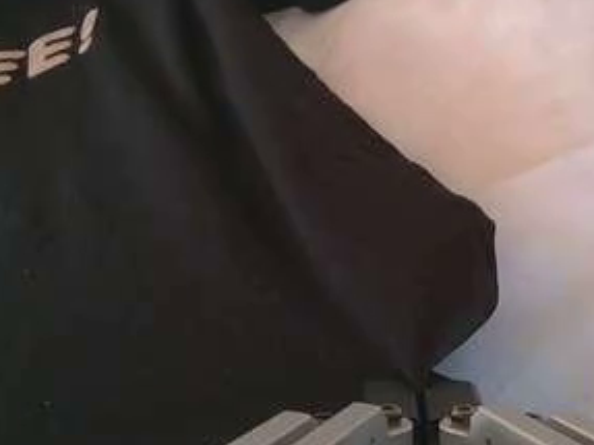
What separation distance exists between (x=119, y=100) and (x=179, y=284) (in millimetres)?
146

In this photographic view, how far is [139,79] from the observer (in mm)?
425

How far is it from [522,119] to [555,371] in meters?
0.129

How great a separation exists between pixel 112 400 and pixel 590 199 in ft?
0.599

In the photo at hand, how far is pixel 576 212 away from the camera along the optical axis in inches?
11.44

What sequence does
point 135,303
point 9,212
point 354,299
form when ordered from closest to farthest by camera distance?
point 354,299
point 135,303
point 9,212

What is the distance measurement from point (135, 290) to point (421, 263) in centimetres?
11.2

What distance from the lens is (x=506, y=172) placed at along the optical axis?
0.320 m

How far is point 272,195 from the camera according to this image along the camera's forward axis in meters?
0.327

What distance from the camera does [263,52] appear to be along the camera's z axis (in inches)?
15.90

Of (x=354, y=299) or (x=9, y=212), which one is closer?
(x=354, y=299)

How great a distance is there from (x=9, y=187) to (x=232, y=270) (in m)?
0.140

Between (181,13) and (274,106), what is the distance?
137 millimetres

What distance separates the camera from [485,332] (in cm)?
27.0

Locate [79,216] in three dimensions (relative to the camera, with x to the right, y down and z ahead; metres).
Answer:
(-0.091, -0.003, 0.354)

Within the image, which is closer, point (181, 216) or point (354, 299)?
point (354, 299)

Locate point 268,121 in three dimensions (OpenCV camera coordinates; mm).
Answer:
(-12, -44, 354)

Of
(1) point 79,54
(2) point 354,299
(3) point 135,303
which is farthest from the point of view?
(1) point 79,54

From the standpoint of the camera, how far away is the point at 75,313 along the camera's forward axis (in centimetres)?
31.1

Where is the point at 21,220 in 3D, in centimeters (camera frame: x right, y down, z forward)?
(-11.7, -0.1, 36.1)

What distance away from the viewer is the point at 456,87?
37.3cm

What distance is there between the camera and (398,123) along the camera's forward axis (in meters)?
0.375
